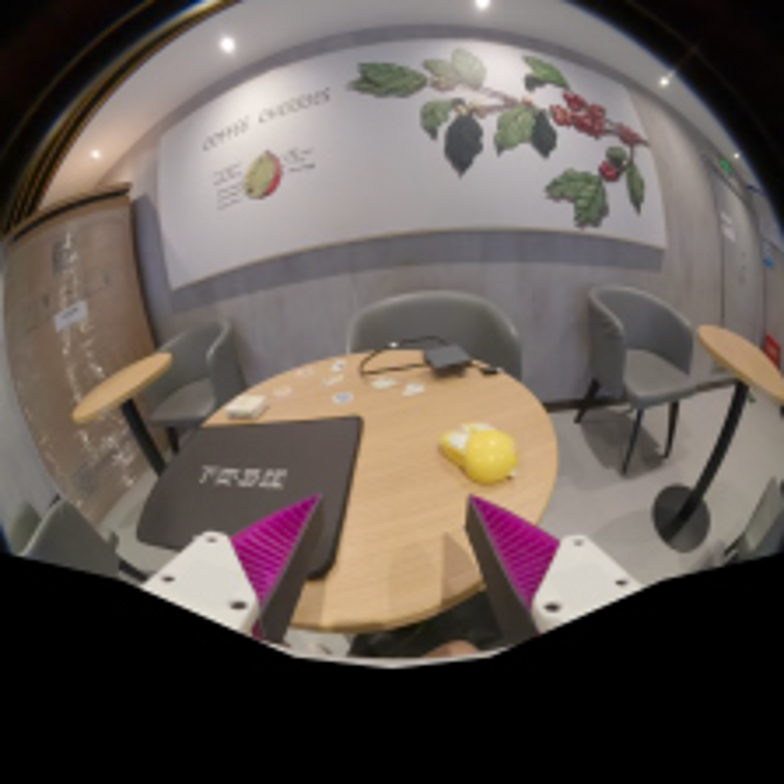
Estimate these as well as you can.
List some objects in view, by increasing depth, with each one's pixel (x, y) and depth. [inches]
1. small round wooden table: [404, 558]; 9.2 in
2. yellow ball: [491, 456]; 11.4 in
3. small white paper piece: [246, 407]; 18.4 in
4. gray chair: [477, 327]; 46.4 in
5. gray chair: [204, 376]; 66.9 in

